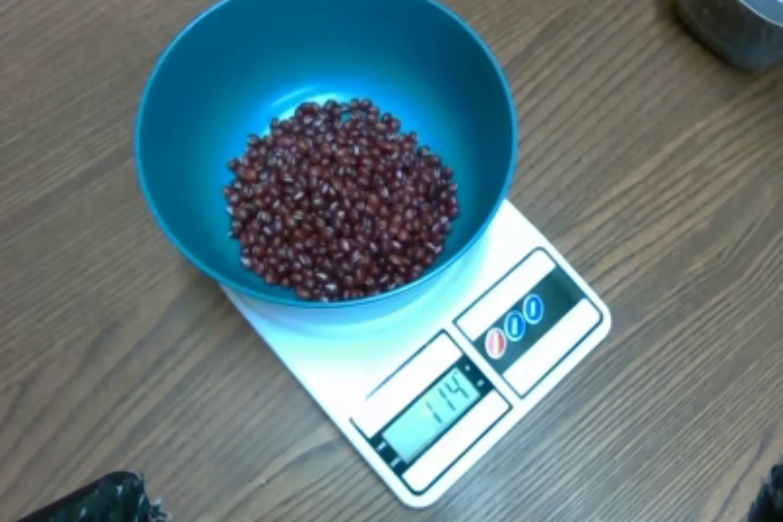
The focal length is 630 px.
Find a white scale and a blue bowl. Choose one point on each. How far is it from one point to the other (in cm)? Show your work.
White scale: at (425, 365), depth ≈ 32.9 cm
Blue bowl: at (322, 35), depth ≈ 32.7 cm
Offset across the image ≈ 18.0 cm
Depth offset = 32.9 − 32.7 = 0.2 cm
Total distance = √(offset across the image² + depth offset²) = √(18.0² + 0.2²) = 18.0 cm
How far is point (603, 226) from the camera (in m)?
0.386
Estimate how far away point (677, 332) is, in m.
0.368
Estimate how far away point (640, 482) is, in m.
0.340
